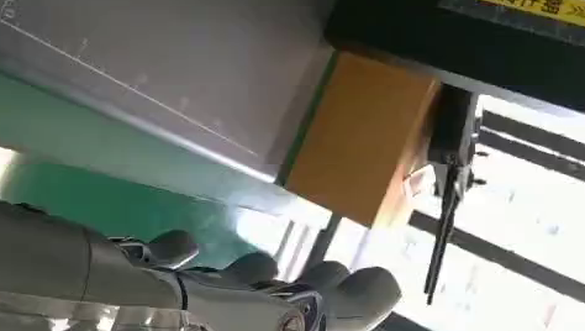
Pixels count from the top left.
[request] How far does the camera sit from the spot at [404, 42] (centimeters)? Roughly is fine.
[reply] It's roughly 48 cm from the lens.
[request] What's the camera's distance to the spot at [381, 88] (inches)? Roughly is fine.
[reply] It's roughly 24 in from the lens.
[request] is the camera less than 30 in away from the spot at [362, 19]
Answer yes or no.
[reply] Yes
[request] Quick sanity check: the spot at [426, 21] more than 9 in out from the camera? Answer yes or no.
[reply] Yes
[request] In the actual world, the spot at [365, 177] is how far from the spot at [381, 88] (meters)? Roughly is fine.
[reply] About 0.10 m.
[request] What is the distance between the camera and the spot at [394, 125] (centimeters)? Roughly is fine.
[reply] 62 cm or so.
